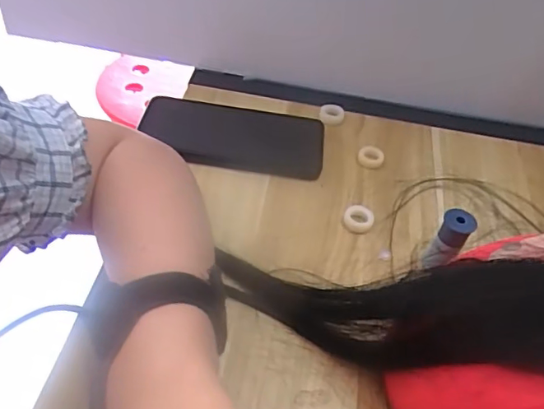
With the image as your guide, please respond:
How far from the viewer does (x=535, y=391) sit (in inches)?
8.75

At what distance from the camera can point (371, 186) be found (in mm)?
445

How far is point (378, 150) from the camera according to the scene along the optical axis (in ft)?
1.531

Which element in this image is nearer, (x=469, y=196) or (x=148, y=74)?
(x=469, y=196)

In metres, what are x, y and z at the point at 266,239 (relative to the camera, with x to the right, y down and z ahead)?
(-0.004, 0.027, 0.394)

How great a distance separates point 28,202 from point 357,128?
1.042ft

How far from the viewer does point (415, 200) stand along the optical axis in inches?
17.14

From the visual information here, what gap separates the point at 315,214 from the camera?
16.34 inches

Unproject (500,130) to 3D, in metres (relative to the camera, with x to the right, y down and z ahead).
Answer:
(0.226, -0.073, 0.520)

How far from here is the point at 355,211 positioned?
1.353ft

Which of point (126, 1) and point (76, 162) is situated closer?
point (76, 162)

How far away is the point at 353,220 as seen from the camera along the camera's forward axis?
0.410m

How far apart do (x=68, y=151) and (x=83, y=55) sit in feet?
2.867

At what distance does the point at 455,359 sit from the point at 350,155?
246 mm

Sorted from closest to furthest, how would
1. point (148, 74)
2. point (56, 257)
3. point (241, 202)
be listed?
point (241, 202) → point (56, 257) → point (148, 74)

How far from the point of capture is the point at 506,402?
227 mm

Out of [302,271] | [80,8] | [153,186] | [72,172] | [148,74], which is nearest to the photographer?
[72,172]

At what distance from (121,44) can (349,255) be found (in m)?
0.337

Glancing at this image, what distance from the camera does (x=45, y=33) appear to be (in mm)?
570

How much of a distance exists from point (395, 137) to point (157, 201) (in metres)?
0.258

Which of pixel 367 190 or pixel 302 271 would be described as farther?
pixel 367 190

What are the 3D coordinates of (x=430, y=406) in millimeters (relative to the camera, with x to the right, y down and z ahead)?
(80, 102, 262)

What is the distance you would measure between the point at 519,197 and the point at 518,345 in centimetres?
25.6
